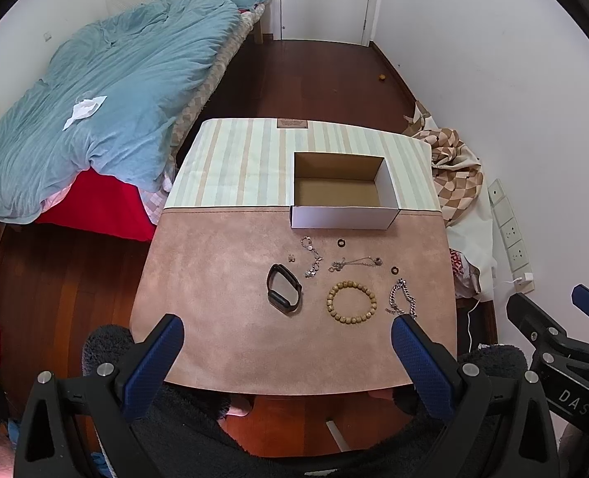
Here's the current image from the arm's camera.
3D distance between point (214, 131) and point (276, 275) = 39.3 centimeters
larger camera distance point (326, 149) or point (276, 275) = point (326, 149)
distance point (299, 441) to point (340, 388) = 49.7 centimeters
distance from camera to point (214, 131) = 55.7 centimeters
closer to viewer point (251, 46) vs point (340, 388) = point (340, 388)
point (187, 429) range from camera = 26.0 centimeters
